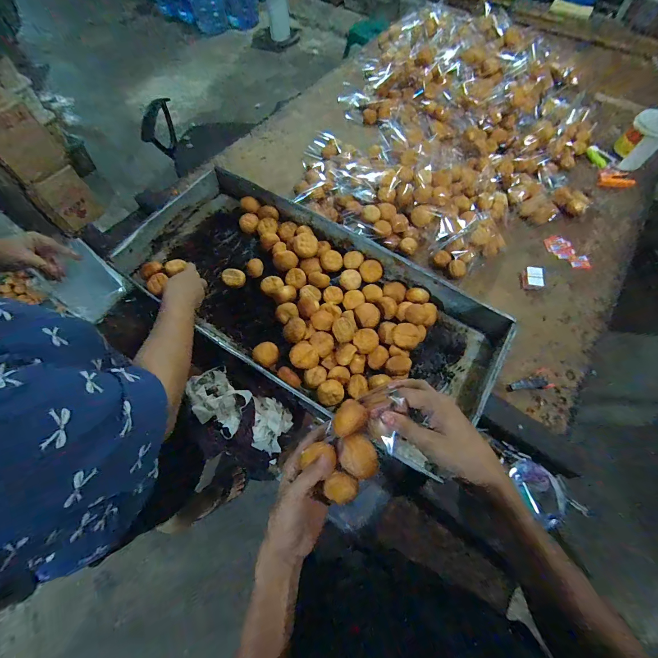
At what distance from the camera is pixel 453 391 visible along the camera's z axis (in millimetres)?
657

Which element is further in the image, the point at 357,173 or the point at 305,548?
the point at 357,173

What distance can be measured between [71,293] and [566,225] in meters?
1.311

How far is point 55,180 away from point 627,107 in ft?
7.900

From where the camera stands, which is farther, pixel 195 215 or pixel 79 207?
pixel 79 207

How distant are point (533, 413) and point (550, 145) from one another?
823 millimetres

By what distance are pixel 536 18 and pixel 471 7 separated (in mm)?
364

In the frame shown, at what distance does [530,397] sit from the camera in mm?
700

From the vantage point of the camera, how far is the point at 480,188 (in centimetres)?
91.4

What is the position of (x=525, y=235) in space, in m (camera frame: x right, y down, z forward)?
(0.541, -0.256, 0.883)

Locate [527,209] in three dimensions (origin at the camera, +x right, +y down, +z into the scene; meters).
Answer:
(0.563, -0.340, 0.912)

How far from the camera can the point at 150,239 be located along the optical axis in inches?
30.43

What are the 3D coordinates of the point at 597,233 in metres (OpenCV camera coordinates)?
(0.765, -0.271, 0.914)

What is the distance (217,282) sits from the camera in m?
0.756

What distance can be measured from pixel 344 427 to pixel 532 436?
1.509ft

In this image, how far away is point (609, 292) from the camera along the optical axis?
840 millimetres

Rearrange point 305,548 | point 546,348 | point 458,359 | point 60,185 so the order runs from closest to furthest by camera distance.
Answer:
1. point 305,548
2. point 458,359
3. point 546,348
4. point 60,185

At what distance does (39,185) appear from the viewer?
1.511 metres

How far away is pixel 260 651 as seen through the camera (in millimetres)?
333

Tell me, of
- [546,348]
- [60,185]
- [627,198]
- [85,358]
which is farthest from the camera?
[60,185]

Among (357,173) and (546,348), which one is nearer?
(546,348)

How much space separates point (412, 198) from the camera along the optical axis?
86.6 cm

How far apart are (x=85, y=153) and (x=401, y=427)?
7.446ft
